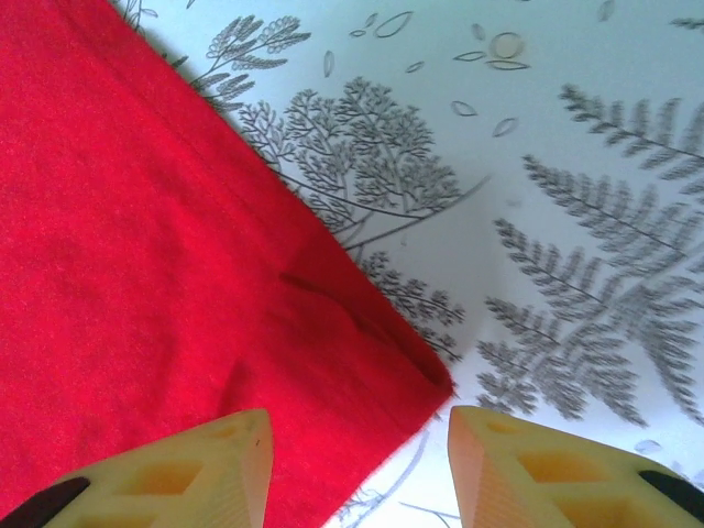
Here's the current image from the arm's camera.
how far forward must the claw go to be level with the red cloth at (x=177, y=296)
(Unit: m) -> 0.050
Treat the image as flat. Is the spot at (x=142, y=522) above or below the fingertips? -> below
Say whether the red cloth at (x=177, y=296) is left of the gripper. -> yes
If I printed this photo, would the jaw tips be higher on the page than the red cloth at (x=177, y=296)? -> no
